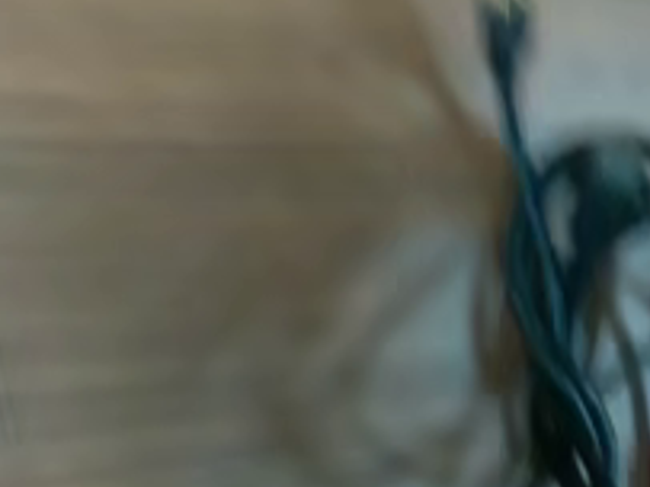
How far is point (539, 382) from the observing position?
0.33 m

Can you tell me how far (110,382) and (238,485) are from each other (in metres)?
0.05

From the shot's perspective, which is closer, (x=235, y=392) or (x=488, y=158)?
(x=235, y=392)

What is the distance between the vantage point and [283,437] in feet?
0.99

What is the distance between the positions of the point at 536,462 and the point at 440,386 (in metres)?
0.05

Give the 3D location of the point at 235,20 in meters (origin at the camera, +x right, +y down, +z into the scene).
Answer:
(-0.024, -0.060, 0.280)

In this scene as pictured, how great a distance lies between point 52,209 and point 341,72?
0.287 ft

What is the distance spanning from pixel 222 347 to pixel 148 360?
2.0 centimetres

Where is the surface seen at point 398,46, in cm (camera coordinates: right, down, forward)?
(2.2, -5.7, 30.0)

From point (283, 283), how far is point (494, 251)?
0.231 feet

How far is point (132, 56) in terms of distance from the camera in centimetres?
27.1

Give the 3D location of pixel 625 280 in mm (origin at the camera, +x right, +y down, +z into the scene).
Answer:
(102, 12, 345)

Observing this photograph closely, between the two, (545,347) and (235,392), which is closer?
(235,392)

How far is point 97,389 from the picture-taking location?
0.912 ft

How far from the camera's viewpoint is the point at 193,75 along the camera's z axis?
27.8 centimetres

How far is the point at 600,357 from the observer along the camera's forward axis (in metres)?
0.34

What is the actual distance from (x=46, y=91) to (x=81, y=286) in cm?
5.1

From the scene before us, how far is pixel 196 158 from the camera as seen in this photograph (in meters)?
0.28

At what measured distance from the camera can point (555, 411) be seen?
32.2cm

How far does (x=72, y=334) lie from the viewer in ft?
0.90
